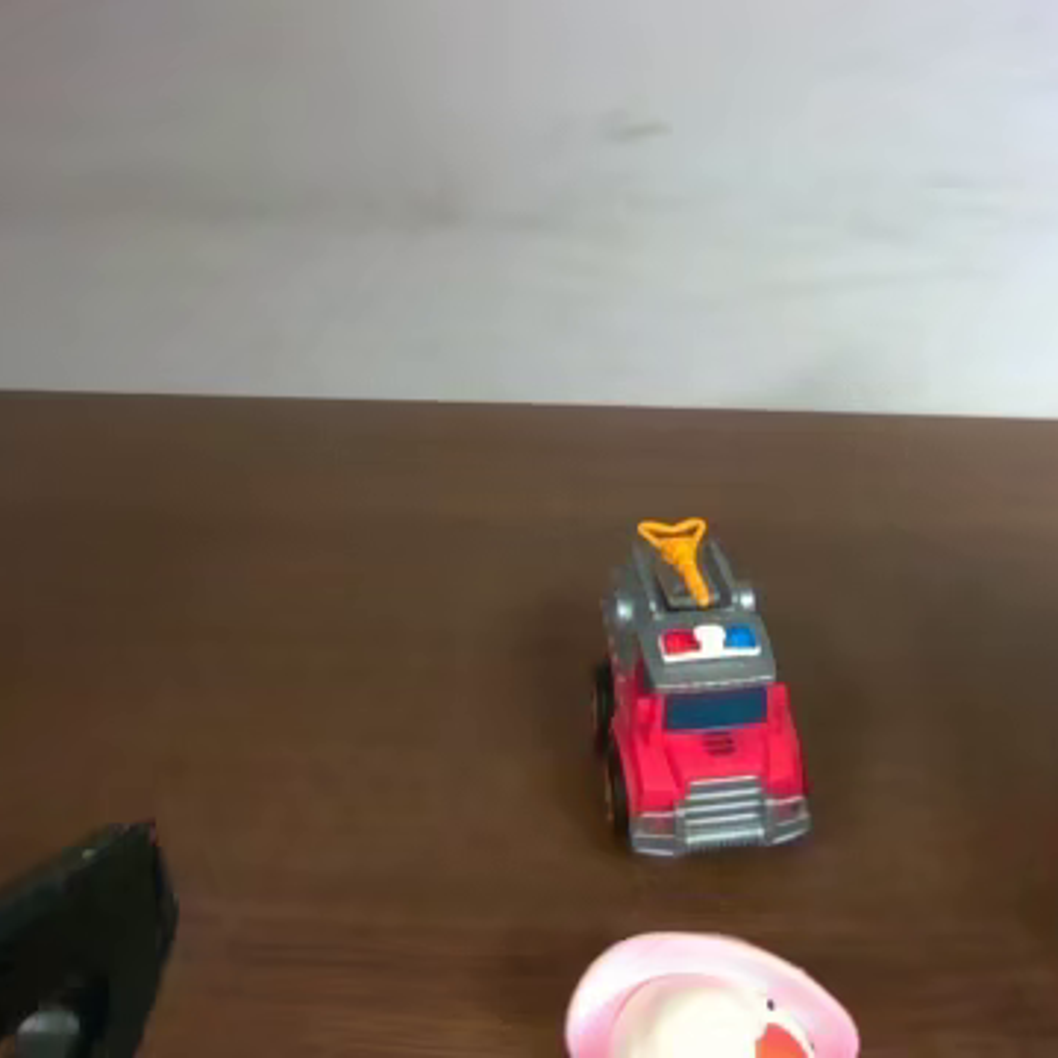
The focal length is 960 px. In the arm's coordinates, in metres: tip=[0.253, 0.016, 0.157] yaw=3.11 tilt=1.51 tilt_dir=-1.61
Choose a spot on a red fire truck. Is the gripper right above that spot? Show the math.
Red fire truck: pixel (695, 724)
Spot straight below the gripper: below the picture
Offset right in the picture ≈ 0.023 m
Offset up in the picture ≈ 0.162 m
Picture right, in the arm's axes = (cos(yaw), sin(yaw)) = (cos(3.11), sin(3.11)) = (-1.000, 0.032)
Picture up, in the arm's axes = (-sin(yaw), cos(yaw)) = (-0.032, -1.000)
Move = offset right × picture right + offset up × picture up = 0.023 × (-1.000, 0.032) + 0.162 × (-0.032, -1.000) = (-0.028, -0.161) m
Target = tip + move = (0.253, 0.016) + (-0.028, -0.161) = (0.225, -0.145) m
Distance to move = √((-0.028)² + (-0.161)²) = 0.163 m
Lined up (within 0.02 m)? 0.163 ≥ 0.02, so no
